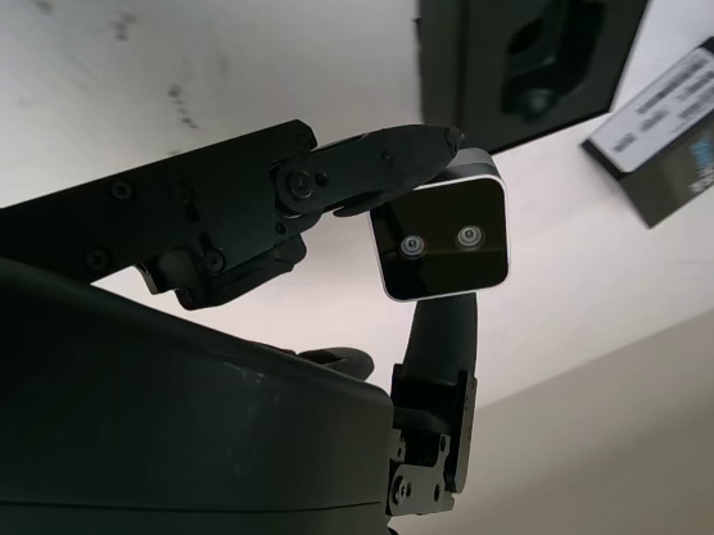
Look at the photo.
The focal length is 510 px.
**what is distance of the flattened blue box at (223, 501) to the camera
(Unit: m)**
flattened blue box not found

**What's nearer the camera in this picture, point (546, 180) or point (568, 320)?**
point (546, 180)

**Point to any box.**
(541, 37)

